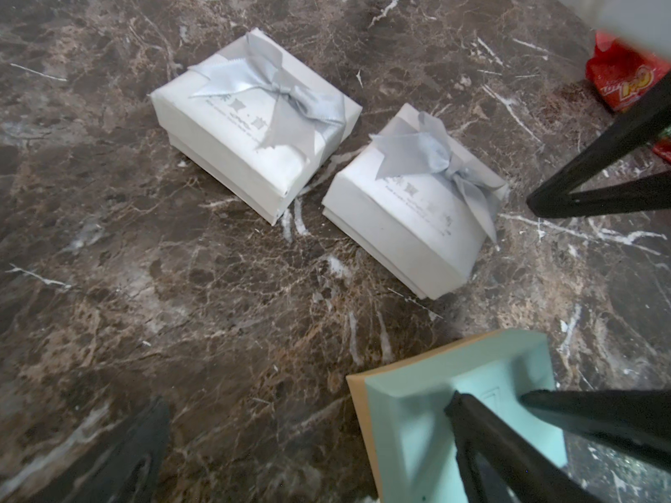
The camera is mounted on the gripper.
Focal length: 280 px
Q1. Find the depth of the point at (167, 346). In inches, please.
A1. about 4.5 in

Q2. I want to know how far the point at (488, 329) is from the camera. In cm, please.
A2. about 17.2 cm

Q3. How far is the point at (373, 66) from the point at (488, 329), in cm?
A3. about 20.3 cm

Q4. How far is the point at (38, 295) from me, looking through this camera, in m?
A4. about 0.105 m

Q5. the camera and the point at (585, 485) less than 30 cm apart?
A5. yes

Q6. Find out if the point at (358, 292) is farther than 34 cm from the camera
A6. no

